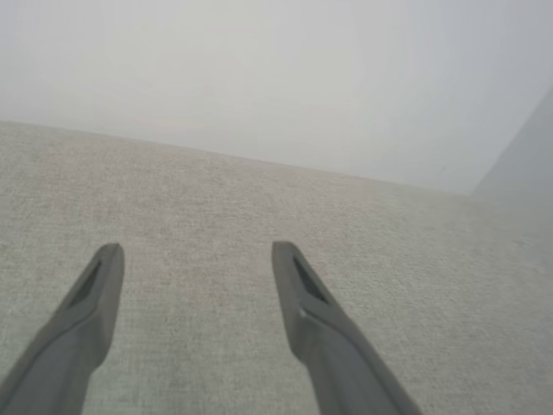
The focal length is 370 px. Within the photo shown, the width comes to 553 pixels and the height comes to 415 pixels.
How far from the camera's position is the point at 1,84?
434 millimetres

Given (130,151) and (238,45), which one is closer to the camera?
(130,151)

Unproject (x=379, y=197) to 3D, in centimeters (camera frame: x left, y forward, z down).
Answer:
(-9.6, 37.6, -0.9)

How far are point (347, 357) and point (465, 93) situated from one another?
2.197 ft

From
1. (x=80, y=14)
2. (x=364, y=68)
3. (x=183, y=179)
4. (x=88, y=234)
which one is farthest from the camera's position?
(x=364, y=68)

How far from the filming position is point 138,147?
0.332 metres

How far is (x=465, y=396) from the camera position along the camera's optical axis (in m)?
0.205

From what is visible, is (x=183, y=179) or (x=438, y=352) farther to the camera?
(x=183, y=179)

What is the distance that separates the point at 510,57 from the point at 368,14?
0.252 m

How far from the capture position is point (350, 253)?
0.892 feet

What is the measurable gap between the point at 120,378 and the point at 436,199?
370 mm

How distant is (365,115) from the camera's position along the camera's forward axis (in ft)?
2.031

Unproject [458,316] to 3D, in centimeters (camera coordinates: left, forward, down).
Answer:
(-11.3, 25.5, 6.9)

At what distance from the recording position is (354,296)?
0.235 m

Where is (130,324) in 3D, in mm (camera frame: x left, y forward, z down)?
(68, 166, 56)

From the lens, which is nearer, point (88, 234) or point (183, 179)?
point (88, 234)

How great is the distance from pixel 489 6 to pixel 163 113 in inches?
18.69

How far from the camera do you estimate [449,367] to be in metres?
0.216

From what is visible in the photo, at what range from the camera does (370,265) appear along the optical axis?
26.9cm

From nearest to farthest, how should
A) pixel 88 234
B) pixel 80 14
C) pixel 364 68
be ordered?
pixel 88 234 < pixel 80 14 < pixel 364 68

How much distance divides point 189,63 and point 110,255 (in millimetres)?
458

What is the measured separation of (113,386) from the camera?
142 millimetres
